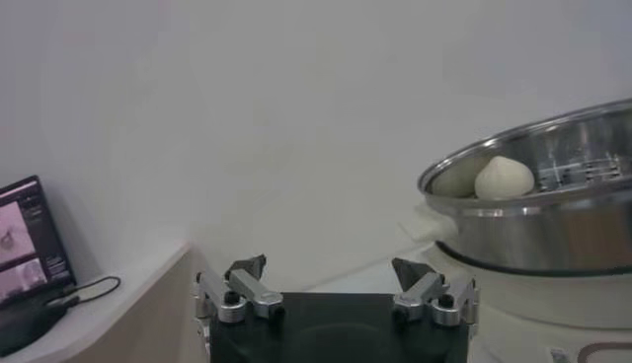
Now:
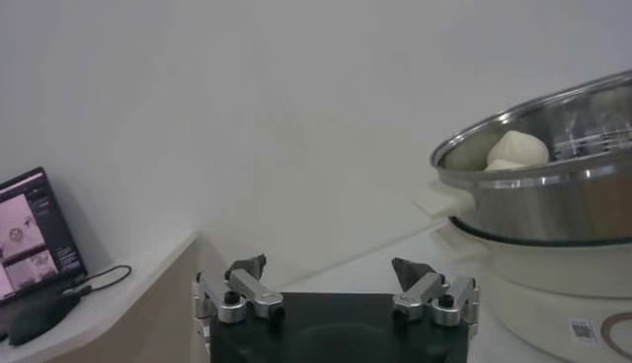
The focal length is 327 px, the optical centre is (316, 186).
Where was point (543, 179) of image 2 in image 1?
[525, 209]
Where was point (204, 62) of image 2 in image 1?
[202, 78]
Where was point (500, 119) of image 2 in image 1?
[487, 145]
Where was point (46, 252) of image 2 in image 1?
[36, 260]
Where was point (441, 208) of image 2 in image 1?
[425, 233]
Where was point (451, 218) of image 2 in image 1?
[437, 242]
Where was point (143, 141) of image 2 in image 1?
[139, 153]
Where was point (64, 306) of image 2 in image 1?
[50, 317]
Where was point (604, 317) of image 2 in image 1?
[582, 346]
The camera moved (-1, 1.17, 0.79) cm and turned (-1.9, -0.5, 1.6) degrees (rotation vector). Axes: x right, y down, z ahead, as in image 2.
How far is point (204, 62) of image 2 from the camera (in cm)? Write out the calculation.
Same point in image 1: (202, 78)
Lens distortion: small
Without the rotation = (202, 78) rotated by (1.9, 0.5, -1.6) degrees = (201, 69)
Disparity in y = 69 - 62 = 7 px, too small to triangulate
Depth ≈ 68.4 cm
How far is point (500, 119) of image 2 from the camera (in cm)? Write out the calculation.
Same point in image 1: (487, 145)
Lens distortion: small
Without the rotation = (487, 145) rotated by (1.9, 0.5, -1.6) degrees = (490, 129)
Disparity in x = 490 - 500 = -10 px
Pixels from centre = 490 - 316 = 174 px
Depth = (focal length · move right - pixels from centre · move ahead) / disparity = (327 · (-1) - 174 · 0.79) / (-10) = (-327 - 137.46) / (-10) = -464.46 / (-10) = 46.4 cm
